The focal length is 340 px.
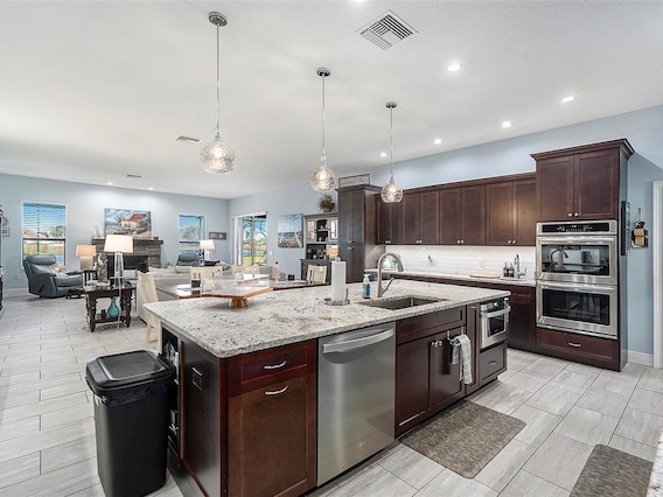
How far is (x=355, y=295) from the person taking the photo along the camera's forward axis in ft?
9.94

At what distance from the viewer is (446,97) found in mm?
3800

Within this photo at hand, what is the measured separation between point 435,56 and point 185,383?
127 inches

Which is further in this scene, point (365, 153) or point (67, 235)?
point (67, 235)

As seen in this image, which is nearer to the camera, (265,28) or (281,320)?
(281,320)

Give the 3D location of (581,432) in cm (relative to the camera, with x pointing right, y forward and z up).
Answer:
(194, 252, -142)

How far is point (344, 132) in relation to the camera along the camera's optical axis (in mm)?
5082

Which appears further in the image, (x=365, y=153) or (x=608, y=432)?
(x=365, y=153)

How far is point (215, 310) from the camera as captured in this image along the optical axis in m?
2.37

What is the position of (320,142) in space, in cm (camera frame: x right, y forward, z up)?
(-18, 567, 178)

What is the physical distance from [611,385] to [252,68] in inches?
190

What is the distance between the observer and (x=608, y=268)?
3.73m

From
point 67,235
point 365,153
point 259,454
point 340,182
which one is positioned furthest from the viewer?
point 67,235

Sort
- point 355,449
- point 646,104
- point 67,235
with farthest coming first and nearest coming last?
1. point 67,235
2. point 646,104
3. point 355,449

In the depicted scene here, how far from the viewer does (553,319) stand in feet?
13.6

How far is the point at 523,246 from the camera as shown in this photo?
4824 millimetres

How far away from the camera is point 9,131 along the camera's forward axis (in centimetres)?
532

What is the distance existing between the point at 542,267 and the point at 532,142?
197cm

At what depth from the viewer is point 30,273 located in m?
8.55

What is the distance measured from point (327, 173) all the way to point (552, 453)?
3.06 meters

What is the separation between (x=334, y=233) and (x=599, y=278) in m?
5.19

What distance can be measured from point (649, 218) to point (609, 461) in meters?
3.18

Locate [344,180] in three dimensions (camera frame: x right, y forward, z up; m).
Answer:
(0.33, 7.97, 1.62)
